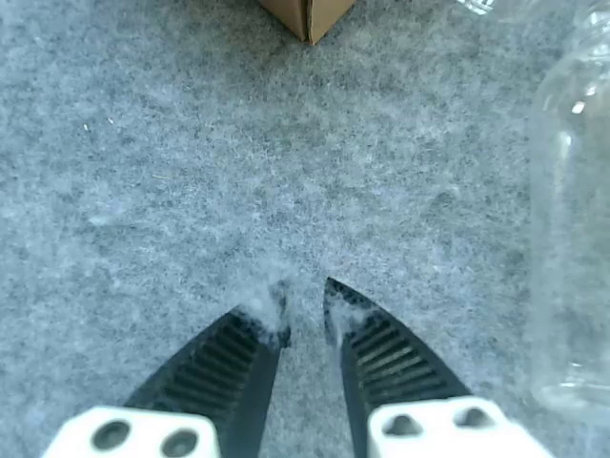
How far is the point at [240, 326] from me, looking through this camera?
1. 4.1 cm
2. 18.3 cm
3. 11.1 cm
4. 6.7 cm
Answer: 3. 11.1 cm
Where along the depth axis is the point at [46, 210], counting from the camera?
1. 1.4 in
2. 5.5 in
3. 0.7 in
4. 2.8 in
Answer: 2. 5.5 in
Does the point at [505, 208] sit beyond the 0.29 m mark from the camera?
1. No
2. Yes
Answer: 1. No
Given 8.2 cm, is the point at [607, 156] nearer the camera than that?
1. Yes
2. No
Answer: 2. No
